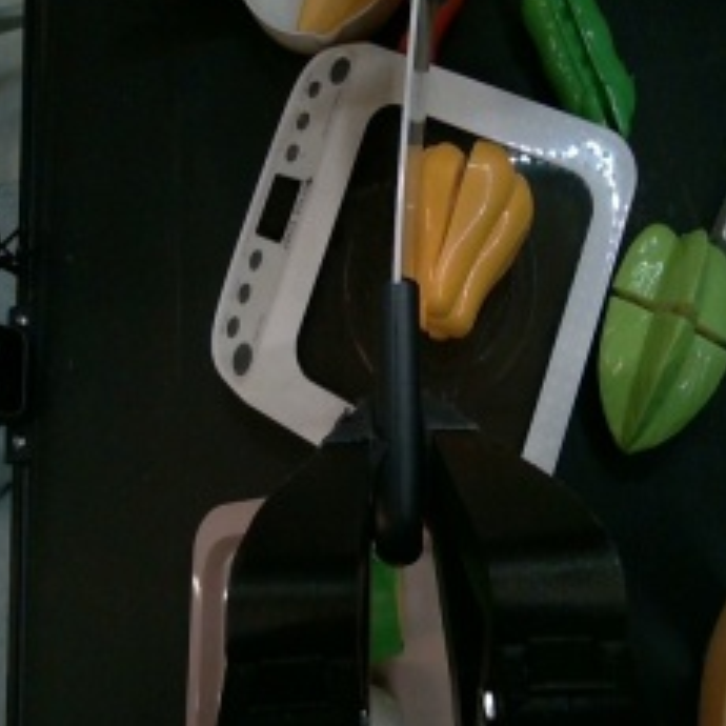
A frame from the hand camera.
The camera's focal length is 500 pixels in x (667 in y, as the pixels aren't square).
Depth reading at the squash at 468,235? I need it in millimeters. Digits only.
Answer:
204
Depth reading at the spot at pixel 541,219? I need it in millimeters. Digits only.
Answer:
231
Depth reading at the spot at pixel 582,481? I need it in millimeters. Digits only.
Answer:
239
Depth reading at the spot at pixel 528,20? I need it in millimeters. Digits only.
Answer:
256
